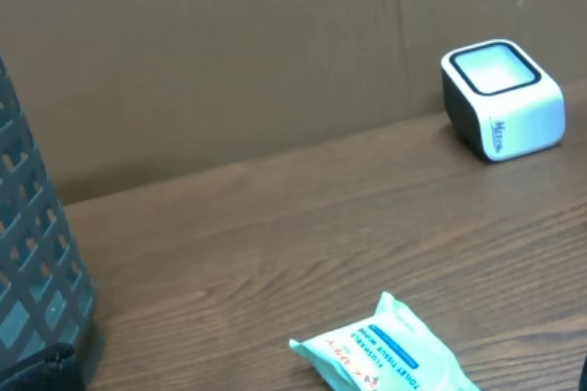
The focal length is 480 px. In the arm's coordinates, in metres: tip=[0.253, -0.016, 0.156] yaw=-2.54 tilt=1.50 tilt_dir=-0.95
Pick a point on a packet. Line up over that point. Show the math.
Packet: at (384, 362)
Where the gripper would land: below the picture
Error right in the picture ≈ 0.007 m
Error up in the picture ≈ 0.116 m
Picture right, in the arm's axes = (cos(yaw), sin(yaw)) = (cos(-2.54), sin(-2.54)) = (-0.824, -0.566)
Picture up, in the arm's axes = (-sin(yaw), cos(yaw)) = (0.566, -0.824)
Move = error right × picture right + error up × picture up = 0.007 × (-0.824, -0.566) + 0.116 × (0.566, -0.824) = (0.060, -0.100) m
Goal = tip + move = (0.253, -0.016) + (0.060, -0.100) = (0.313, -0.116) m
Distance to move = √(0.060² + (-0.100)²) = 0.117 m
Lined up before the move (within 0.02 m)? 0.117 ≥ 0.02, so no
